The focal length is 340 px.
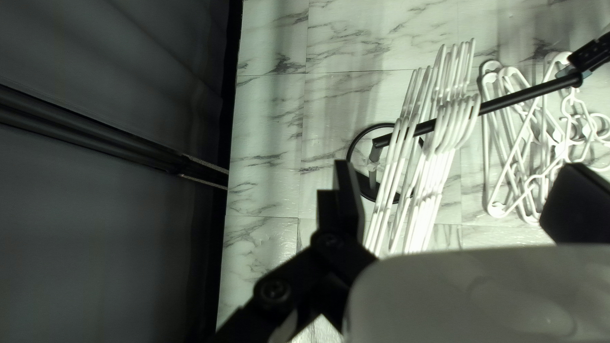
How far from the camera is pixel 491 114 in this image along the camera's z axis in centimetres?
65.5

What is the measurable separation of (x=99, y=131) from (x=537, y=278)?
1.949 feet

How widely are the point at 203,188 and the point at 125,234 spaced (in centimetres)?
28.1

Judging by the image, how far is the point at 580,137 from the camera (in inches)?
24.29

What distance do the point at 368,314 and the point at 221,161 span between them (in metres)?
0.880

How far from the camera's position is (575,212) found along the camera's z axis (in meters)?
0.134

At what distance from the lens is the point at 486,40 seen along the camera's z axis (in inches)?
26.85

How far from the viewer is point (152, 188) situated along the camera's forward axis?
2.250 feet

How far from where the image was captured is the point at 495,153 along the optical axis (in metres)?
0.644

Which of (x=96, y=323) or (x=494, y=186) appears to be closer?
(x=96, y=323)

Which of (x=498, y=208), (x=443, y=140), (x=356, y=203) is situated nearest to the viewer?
(x=356, y=203)

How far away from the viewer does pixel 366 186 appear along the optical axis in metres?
0.681

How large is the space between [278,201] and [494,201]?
1.332ft

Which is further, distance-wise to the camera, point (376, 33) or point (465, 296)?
point (376, 33)

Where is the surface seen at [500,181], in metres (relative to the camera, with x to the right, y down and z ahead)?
(0.352, 0.001, 0.631)

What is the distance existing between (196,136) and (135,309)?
0.393 metres

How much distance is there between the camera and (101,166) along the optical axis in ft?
1.840

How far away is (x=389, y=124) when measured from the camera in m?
0.694

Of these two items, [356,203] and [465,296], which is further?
[356,203]

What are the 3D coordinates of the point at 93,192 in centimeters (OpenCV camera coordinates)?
(-33.1, 1.9, 54.6)

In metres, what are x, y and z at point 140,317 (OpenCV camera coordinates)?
(-0.302, 0.251, 0.639)

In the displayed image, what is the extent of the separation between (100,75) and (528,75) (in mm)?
752

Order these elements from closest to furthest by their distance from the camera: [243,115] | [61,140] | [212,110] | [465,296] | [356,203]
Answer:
1. [465,296]
2. [356,203]
3. [61,140]
4. [243,115]
5. [212,110]
